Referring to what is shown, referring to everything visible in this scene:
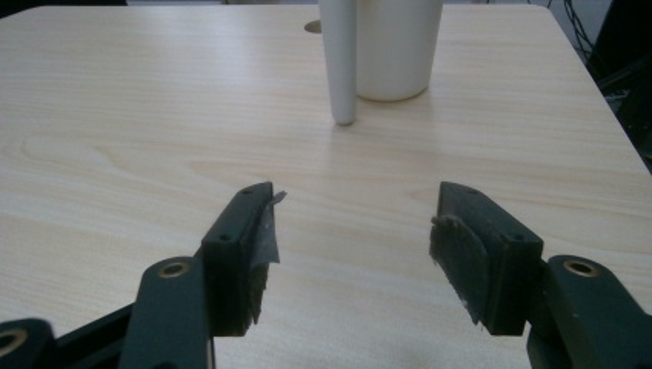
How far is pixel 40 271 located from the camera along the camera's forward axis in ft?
0.581

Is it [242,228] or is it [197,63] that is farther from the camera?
[197,63]

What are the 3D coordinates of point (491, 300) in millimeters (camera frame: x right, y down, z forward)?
(37, 25, 73)

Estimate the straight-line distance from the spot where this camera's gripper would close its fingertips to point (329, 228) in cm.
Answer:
7.2

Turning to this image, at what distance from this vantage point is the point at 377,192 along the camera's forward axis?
0.198 m

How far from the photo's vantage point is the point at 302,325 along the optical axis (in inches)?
5.72

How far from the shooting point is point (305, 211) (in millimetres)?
192

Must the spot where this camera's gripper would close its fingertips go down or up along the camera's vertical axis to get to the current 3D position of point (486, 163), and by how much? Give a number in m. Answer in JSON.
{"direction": "up", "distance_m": 0.022}

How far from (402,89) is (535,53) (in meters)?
0.155

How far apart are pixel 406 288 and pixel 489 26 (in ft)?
1.075

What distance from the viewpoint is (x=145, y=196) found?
213mm

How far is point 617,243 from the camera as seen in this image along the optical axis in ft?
0.528

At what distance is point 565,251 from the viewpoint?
6.30 inches

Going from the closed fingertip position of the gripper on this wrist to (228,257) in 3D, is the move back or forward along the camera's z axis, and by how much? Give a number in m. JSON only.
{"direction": "back", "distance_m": 0.042}

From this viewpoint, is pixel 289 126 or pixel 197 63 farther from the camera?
pixel 197 63

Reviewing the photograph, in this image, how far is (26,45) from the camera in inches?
17.26

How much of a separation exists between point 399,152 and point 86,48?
424 millimetres

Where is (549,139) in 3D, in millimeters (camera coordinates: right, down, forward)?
(148, -31, 219)

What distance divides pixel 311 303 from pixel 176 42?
382 millimetres

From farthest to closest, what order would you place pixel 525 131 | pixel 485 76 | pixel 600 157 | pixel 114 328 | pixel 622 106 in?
pixel 622 106 → pixel 485 76 → pixel 525 131 → pixel 600 157 → pixel 114 328

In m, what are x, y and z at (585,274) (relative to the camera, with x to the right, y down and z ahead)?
(0.050, 0.017, 0.064)

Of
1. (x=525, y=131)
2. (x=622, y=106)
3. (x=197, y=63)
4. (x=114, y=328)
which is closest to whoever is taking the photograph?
(x=114, y=328)

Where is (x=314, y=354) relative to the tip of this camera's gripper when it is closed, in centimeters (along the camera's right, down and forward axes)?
(-1.3, 6.1, 2.4)

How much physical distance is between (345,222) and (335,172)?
4.1 centimetres

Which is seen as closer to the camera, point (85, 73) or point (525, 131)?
point (525, 131)

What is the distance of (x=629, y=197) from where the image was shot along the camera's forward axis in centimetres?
18.0

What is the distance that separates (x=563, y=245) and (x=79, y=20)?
65.5 centimetres
